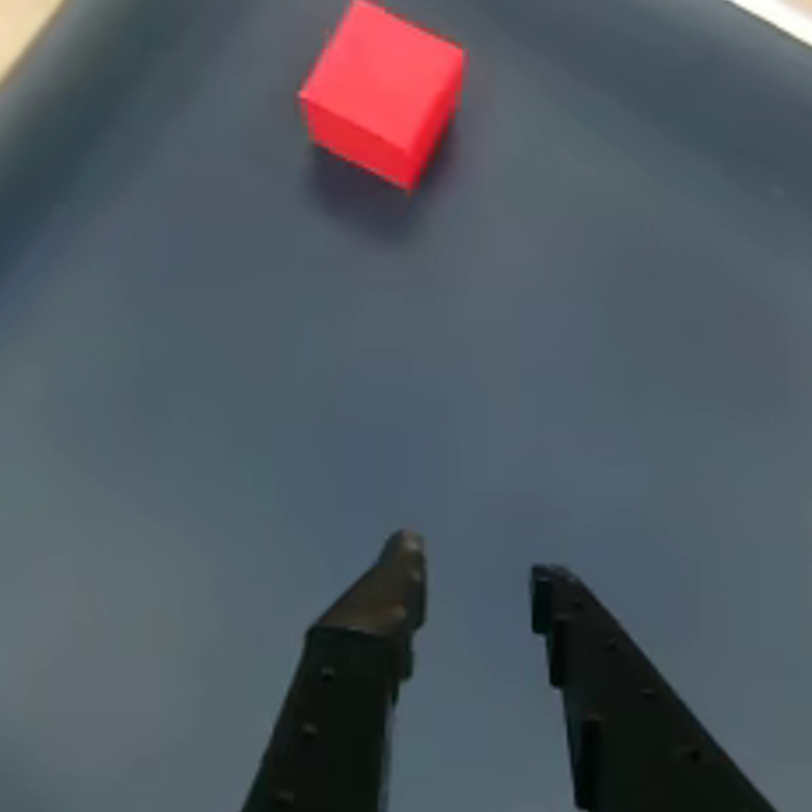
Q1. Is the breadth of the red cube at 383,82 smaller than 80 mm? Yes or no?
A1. Yes.

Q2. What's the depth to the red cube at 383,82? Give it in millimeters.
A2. 223 mm.

